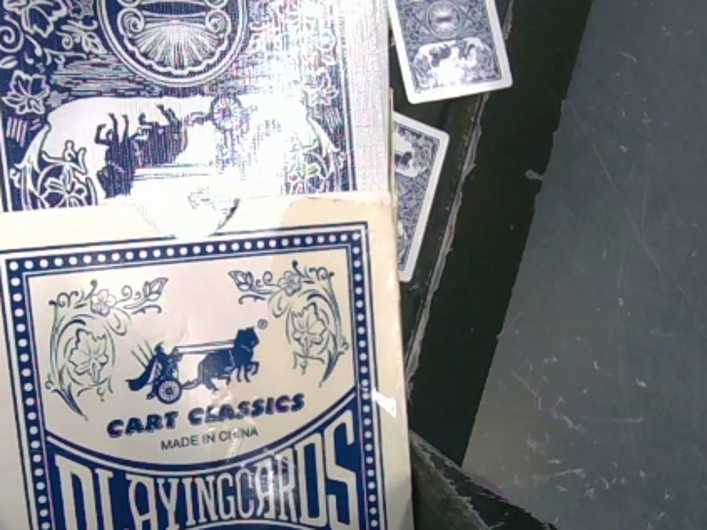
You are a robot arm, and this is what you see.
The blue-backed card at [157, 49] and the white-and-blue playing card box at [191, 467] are 5.9 centimetres apart.
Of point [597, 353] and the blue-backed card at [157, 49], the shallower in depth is the blue-backed card at [157, 49].
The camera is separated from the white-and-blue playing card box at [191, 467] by 10.1 centimetres.
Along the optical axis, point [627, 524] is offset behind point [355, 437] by 32.7 centimetres.
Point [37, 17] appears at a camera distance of 9.3 centimetres.
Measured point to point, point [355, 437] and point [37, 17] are 7.5 centimetres apart.
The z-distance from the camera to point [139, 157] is 9.8 centimetres.
